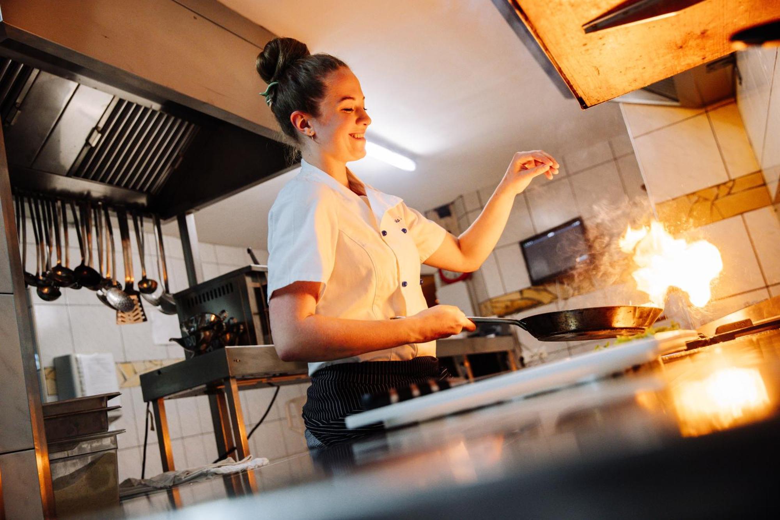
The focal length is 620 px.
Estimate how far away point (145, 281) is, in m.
2.381
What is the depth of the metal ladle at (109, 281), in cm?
228.1
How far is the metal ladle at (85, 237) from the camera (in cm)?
218.0
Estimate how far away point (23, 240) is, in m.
2.008
